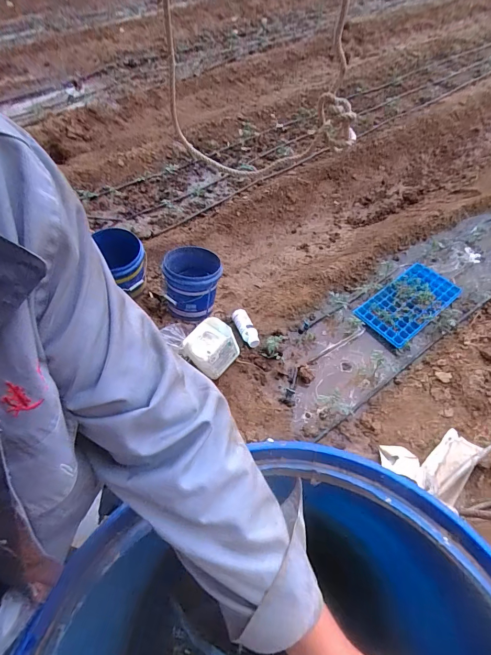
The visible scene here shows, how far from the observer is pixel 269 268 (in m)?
1.957

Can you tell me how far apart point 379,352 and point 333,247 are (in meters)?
0.722

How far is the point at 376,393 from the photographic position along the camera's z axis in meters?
1.508

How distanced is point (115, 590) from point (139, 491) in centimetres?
54.2

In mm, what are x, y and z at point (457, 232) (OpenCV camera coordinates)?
(1171, -525, 1967)

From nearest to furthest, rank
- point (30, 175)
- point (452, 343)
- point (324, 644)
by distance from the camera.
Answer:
point (30, 175)
point (324, 644)
point (452, 343)

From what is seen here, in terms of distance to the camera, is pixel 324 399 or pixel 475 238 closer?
pixel 324 399

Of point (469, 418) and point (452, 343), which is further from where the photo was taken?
point (452, 343)

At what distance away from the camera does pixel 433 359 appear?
1.579 metres

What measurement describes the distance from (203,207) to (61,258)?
2.007 meters

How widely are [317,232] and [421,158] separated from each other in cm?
98.5

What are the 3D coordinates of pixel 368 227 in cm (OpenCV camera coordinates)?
(72.8, -59.1, 210.9)

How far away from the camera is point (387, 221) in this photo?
211.8 cm

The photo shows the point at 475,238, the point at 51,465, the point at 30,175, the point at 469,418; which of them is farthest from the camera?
the point at 475,238

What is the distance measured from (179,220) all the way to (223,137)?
73.0 centimetres

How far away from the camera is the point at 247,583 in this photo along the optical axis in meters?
0.299

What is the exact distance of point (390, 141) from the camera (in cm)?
232.7

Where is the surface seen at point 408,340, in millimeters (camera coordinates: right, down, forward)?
(755, 59, 1648)

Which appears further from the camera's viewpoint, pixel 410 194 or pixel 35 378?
pixel 410 194

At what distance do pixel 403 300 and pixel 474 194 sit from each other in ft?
3.111

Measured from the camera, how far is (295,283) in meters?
1.802

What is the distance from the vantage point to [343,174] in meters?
2.178

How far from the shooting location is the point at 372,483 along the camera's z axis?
0.434 meters
